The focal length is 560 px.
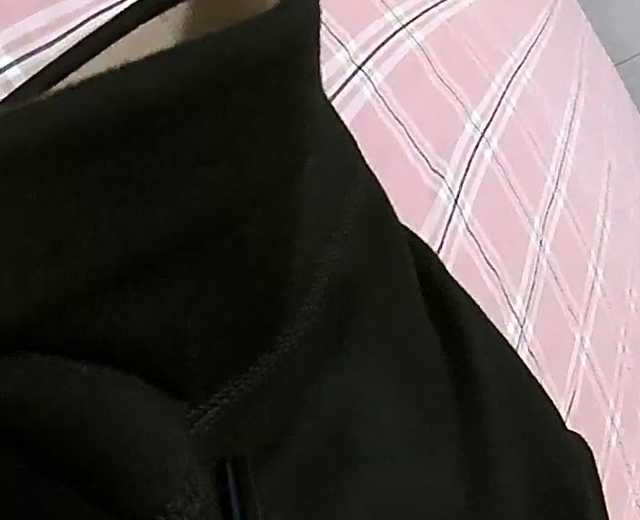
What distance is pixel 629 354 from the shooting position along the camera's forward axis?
440mm

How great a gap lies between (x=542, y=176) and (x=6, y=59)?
35.8cm

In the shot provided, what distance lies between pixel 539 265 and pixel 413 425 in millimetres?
183

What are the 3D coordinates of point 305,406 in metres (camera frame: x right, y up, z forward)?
(-0.004, -0.041, 0.157)

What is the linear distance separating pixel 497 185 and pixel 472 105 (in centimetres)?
5.5

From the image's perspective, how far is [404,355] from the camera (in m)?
0.194

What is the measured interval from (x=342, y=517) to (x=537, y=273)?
0.221 meters

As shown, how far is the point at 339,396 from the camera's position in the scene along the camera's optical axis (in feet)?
0.552

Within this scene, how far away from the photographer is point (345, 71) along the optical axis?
9.65 inches

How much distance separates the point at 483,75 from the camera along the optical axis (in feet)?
1.238

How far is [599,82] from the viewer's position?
2.696 ft

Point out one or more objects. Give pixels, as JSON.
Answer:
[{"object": "black pants", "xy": [171, 289]}]

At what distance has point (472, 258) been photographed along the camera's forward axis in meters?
0.266

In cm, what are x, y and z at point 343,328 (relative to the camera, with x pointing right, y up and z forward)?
(0.7, -2.1, 17.5)

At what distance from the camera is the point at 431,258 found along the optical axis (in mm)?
219

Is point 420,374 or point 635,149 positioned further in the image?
point 635,149

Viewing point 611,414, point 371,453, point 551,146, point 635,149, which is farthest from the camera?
point 635,149

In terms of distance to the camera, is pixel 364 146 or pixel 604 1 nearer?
pixel 364 146
